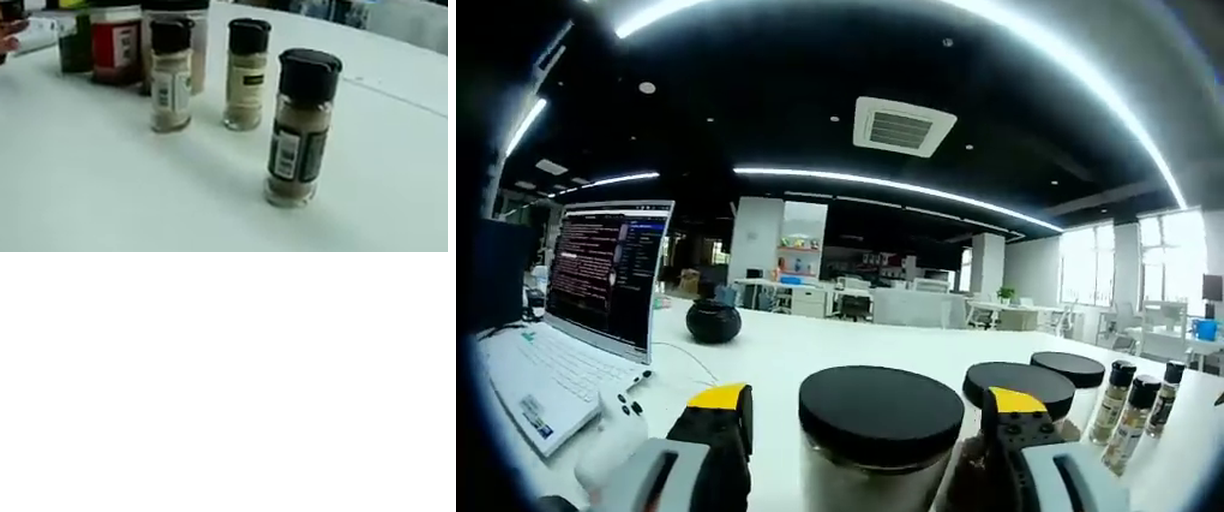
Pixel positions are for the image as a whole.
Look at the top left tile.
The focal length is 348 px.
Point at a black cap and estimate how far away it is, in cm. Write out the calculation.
Location: (310, 76)
Endpoints: (281, 74), (337, 81)
Apparent span = √((337 − 281)² + (81 − 74)²) = 56 px
True span ≈ 3.4 cm
Distance from the camera = focal length × true span / apparent span = 348 × 3.4 / 56 = 21.1 cm
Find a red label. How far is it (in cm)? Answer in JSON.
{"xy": [116, 40], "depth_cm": 41.0}
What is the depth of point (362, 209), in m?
0.254
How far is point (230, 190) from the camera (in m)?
0.268
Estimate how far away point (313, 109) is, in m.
0.208
